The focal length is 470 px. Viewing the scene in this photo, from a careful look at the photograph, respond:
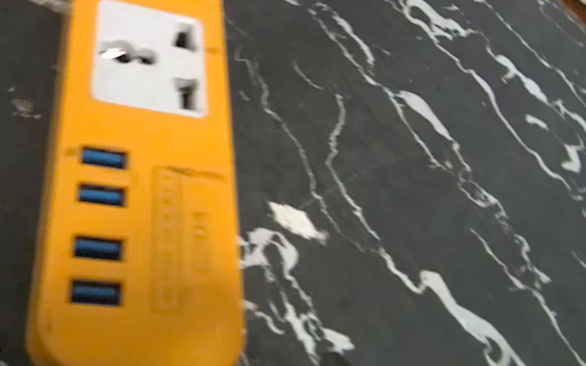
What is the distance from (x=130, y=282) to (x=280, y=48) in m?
0.123

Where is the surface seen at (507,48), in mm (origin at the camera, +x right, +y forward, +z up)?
(100, 275, 65)

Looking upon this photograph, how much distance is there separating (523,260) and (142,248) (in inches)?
6.34

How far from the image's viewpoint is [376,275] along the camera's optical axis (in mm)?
184

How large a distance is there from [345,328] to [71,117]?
107 mm

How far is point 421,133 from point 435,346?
0.256 feet

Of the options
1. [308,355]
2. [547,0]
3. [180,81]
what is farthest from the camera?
[547,0]

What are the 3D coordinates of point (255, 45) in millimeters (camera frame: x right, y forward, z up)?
(-15, 193, 53)

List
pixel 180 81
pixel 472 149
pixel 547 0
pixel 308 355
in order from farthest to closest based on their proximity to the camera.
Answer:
pixel 547 0 > pixel 472 149 > pixel 308 355 > pixel 180 81

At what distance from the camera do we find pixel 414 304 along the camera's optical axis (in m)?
0.187

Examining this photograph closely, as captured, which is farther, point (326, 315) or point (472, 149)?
point (472, 149)

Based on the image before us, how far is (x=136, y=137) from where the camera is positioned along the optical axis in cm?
11.9

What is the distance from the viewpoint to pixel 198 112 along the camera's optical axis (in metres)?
0.131

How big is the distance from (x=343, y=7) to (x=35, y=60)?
144 mm

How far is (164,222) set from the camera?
116 millimetres

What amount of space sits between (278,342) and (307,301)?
0.65 inches

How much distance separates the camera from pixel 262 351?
5.98 inches

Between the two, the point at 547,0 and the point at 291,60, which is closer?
the point at 291,60

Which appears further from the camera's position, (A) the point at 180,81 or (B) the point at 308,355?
(B) the point at 308,355

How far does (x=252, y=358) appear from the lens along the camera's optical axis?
0.149 metres

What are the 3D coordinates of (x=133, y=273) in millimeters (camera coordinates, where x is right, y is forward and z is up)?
(-37, 108, -20)

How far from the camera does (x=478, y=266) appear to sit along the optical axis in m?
0.209

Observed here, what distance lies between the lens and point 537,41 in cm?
29.0
